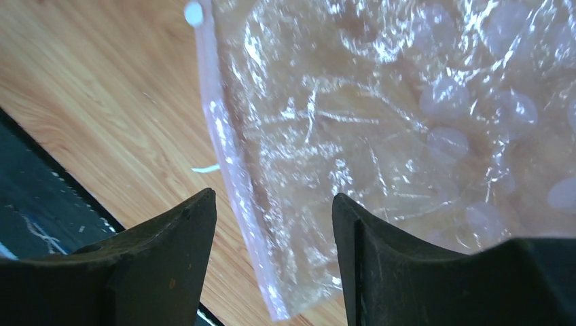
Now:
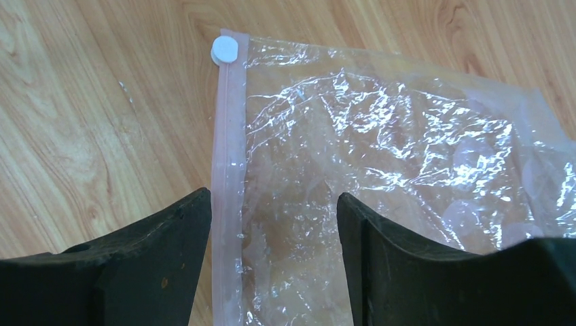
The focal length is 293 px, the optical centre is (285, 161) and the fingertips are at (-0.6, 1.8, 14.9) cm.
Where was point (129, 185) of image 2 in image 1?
[174, 153]
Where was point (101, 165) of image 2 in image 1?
[156, 146]
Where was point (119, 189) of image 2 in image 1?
[170, 157]
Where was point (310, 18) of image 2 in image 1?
out of view
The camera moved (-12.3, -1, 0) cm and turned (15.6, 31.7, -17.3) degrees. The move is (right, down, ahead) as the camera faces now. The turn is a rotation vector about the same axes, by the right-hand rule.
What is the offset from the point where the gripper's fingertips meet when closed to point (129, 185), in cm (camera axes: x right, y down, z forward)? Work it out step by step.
Same point in image 1: (174, 153)
Lens distortion: small
Without the rotation = (174, 153) rotated by (-15.6, -31.7, 17.3) degrees = (-100, 167)
Disparity in x = -100 - 129 = -229 px
Pixels from centre = -100 - 285 = -385 px
Depth = (focal length · move right - pixels from centre · move ahead) / disparity = (293 · (-12.3) - (-385) · 0) / (-229) = (-3603.9 - 0) / (-229) = -3603.9 / (-229) = 15.7 cm
Right of the camera = (x - centre x) · depth / focal length = (129 - 285) · 15.7 / 293 = -8.4 cm
Down from the camera = (y - centre y) · depth / focal length = (185 - 161) · 15.7 / 293 = 1.3 cm
From the fingertips = (right, down, depth) - fingertips = (-8.4, 1.3, 15.7) - (-0.6, 1.8, 14.9) = (-7.8, -0.5, 0.8) cm
Would closing now pinch that exact spot? no
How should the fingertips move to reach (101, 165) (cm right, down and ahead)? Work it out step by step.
Same point in image 1: (156, 146)
Lens distortion: small
Without the rotation = (156, 146) rotated by (-15.6, -31.7, 17.3) degrees = (-134, 147)
Disparity in x = -134 - 101 = -235 px
Pixels from centre = -134 - 285 = -419 px
Depth = (focal length · move right - pixels from centre · move ahead) / disparity = (293 · (-12.3) - (-419) · 0) / (-235) = (-3603.9 - 0) / (-235) = -3603.9 / (-235) = 15.3 cm
Right of the camera = (x - centre x) · depth / focal length = (101 - 285) · 15.3 / 293 = -9.6 cm
Down from the camera = (y - centre y) · depth / focal length = (165 - 161) · 15.3 / 293 = 0.2 cm
From the fingertips = (right, down, depth) - fingertips = (-9.6, 0.2, 15.3) - (-0.6, 1.8, 14.9) = (-9.0, -1.6, 0.4) cm
Would closing now pinch that exact spot? no
